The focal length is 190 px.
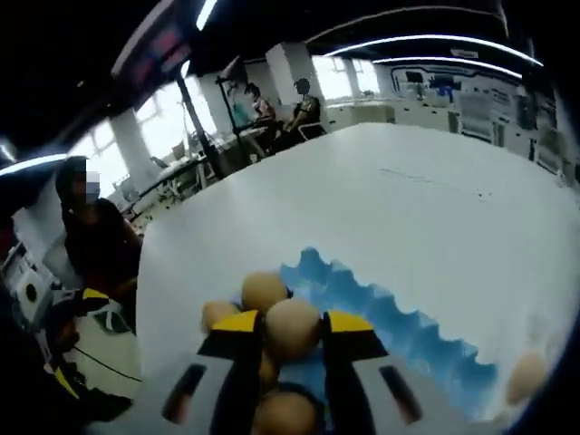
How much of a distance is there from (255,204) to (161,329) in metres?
0.31

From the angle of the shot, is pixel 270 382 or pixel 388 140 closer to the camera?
pixel 270 382

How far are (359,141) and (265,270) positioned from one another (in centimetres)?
58.5

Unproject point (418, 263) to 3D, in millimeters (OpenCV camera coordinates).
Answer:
(149, 47, 187)

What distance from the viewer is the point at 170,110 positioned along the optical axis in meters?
2.95

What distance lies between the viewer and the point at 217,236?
0.34 meters

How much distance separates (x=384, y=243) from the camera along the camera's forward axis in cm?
22.8

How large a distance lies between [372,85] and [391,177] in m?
7.29

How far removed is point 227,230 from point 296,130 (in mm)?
1946

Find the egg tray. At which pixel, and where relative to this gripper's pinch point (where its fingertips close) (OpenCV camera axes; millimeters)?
(400,323), offset (74, 24, -8)

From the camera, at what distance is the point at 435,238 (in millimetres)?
205

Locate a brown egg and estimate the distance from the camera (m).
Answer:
(291,329), 0.094 m

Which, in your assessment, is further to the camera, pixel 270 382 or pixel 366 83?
pixel 366 83

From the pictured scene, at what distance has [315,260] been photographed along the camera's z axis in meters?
0.20

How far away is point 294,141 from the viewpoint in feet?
6.80

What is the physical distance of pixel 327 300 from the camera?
0.495 ft

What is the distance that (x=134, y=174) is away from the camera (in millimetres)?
3015

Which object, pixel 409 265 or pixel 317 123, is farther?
pixel 317 123

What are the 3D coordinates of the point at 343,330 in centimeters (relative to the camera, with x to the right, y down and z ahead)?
(2.7, 5.6, 8.7)
